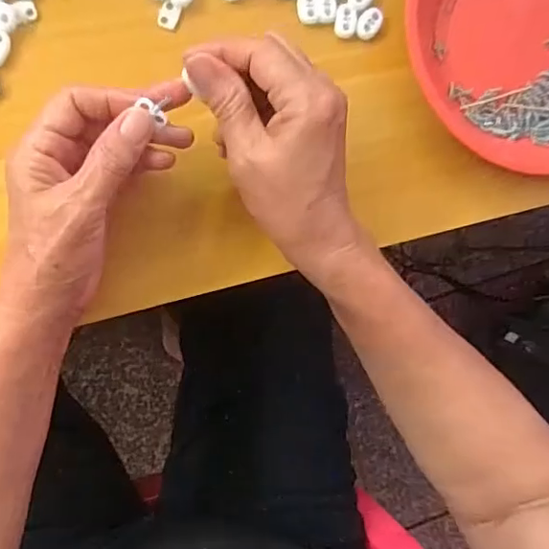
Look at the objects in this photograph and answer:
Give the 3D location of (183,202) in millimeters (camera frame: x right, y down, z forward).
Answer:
(-64, -48, 358)

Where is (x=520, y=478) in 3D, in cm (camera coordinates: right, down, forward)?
(13.9, 12.0, 32.5)

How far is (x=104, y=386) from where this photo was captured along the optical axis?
0.83 meters

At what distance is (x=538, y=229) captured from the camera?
709 mm

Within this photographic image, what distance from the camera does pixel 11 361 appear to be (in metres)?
0.27

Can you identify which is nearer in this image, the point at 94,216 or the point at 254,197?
the point at 94,216

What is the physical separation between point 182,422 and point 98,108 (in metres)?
0.32

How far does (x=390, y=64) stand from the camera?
1.286 ft

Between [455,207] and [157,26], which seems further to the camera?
[455,207]

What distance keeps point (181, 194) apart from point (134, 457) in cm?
60.9

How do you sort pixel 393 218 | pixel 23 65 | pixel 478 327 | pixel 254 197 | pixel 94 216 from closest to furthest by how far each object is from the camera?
pixel 94 216 < pixel 254 197 < pixel 23 65 < pixel 393 218 < pixel 478 327

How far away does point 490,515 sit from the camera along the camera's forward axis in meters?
0.34

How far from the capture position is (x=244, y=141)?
11.37 inches

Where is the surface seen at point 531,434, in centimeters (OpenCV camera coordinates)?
(15.1, 9.8, 34.0)

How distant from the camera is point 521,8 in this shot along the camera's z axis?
1.417ft

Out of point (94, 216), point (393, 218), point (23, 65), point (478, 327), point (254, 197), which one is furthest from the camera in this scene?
point (478, 327)

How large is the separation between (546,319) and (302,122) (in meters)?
0.44

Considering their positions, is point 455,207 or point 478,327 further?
point 478,327

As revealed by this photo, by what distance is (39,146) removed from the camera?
0.27 meters

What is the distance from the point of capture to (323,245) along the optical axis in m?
0.30

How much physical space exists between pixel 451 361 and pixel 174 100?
22.0 cm

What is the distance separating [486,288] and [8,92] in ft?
1.70

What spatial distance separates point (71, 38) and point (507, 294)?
49.9cm
